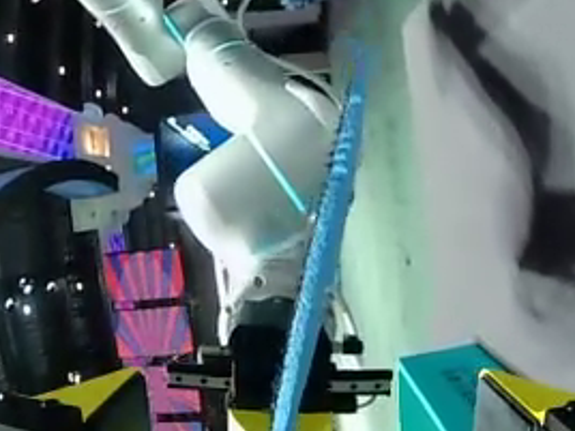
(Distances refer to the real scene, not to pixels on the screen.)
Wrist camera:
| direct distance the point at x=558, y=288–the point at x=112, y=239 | 6.762 meters |
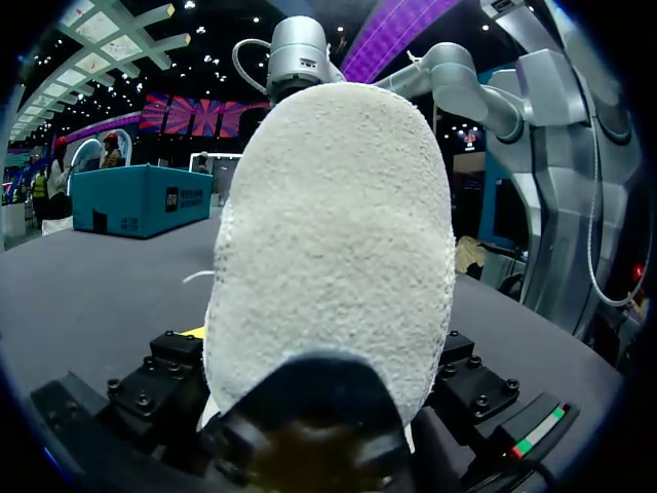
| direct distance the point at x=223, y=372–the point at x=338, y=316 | 0.034 meters |
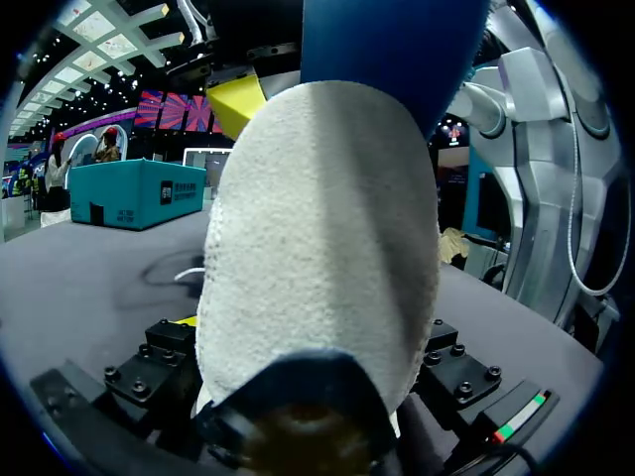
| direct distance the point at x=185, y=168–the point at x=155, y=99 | 5.859 meters |
